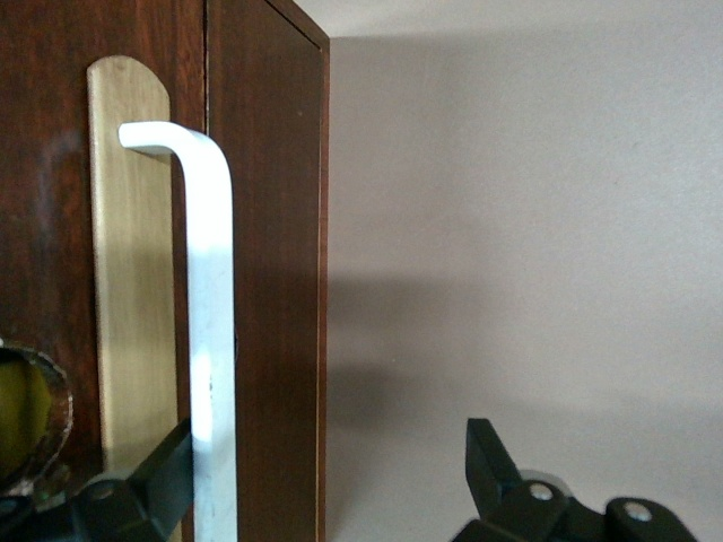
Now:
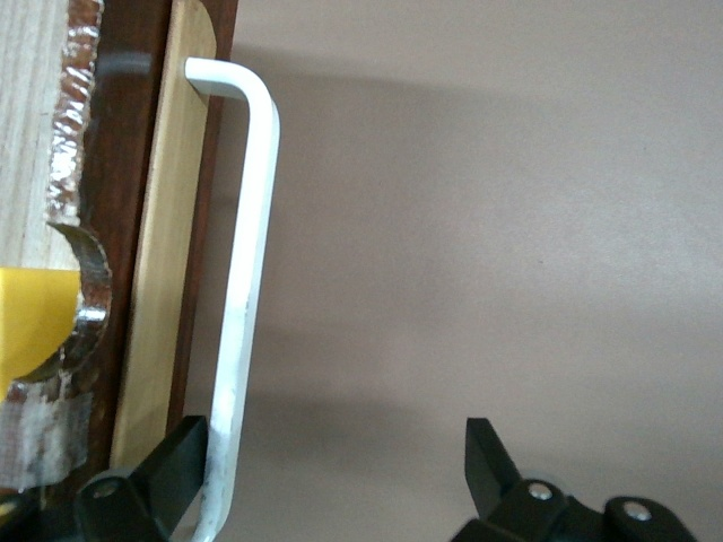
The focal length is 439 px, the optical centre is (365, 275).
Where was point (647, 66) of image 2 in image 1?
out of view
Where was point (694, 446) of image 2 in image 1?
out of view
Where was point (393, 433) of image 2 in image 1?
[658, 493]
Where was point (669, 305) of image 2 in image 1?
out of view
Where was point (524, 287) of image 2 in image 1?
out of view
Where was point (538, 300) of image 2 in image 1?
out of view
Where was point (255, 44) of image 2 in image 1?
[434, 31]
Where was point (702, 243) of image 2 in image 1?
out of view
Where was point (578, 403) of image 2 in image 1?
out of view
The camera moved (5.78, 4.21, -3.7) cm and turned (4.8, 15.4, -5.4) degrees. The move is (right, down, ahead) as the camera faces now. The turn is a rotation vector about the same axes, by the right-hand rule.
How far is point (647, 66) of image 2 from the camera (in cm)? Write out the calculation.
Match in image 1: out of view, so can't triangulate
Depth: about 27.3 cm
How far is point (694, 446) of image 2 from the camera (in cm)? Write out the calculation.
Match in image 1: out of view, so can't triangulate
Depth: about 26.3 cm
